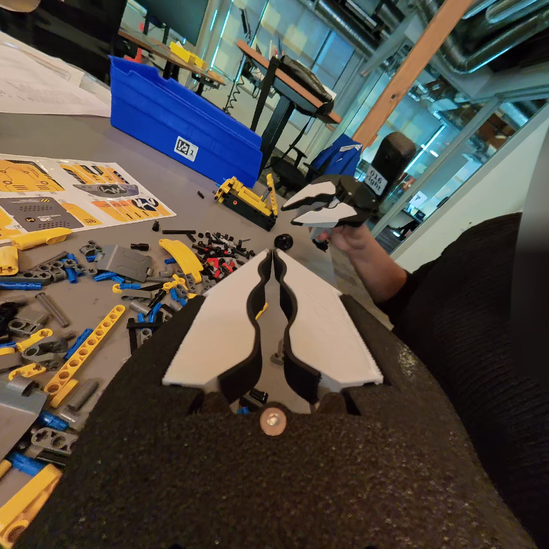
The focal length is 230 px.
depth of the spot at pixel <130, 276>
Use cm.
The z-distance from the camera to the spot at pixel <130, 276> is 20.6 centimeters.

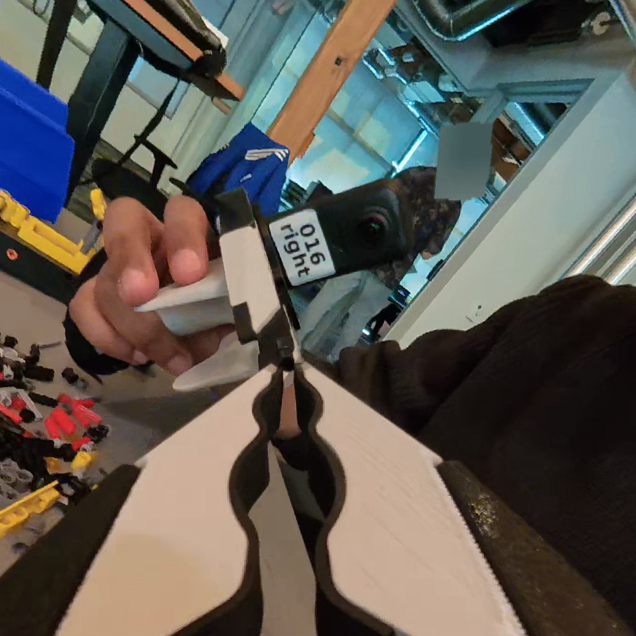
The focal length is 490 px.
depth of the spot at pixel <59, 334>
Use cm.
The z-distance from the camera to the spot at pixel <59, 334> is 35.8 centimeters.

